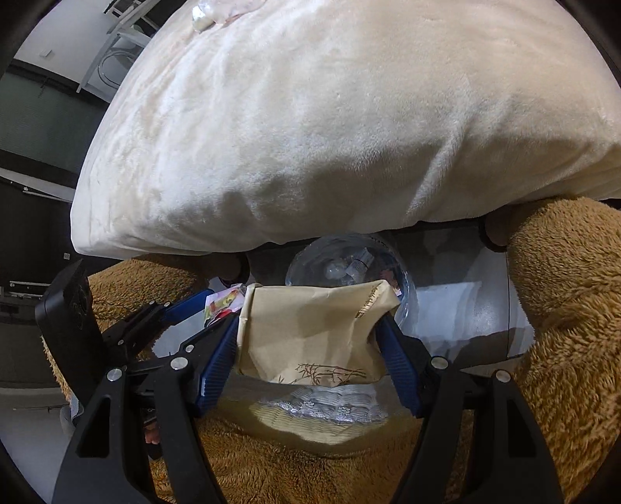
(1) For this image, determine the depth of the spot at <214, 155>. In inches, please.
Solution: 7.0 in.
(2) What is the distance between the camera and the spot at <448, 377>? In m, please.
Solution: 0.062 m.
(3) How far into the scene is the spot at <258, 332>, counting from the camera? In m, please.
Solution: 0.104 m.
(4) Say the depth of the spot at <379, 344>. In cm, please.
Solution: 10.5 cm.
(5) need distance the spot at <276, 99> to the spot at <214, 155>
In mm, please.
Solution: 70 mm.
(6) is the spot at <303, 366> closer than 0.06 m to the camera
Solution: No.
